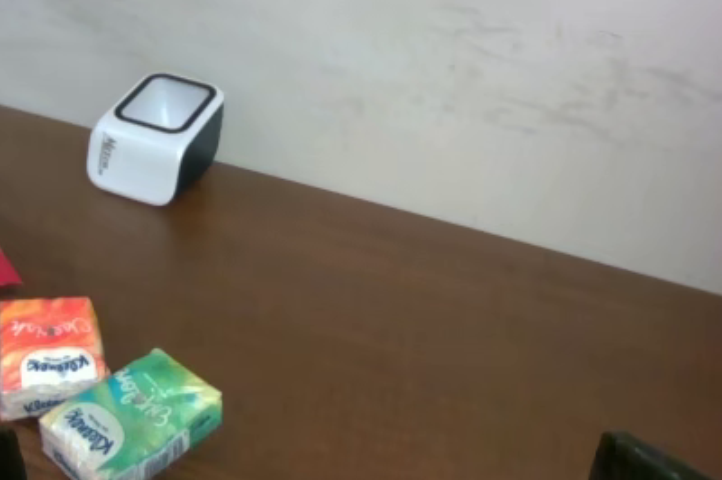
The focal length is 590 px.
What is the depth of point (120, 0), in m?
0.610
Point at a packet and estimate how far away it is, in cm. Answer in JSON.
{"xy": [123, 428], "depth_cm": 27.5}
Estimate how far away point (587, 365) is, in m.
0.447
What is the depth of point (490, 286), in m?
0.525
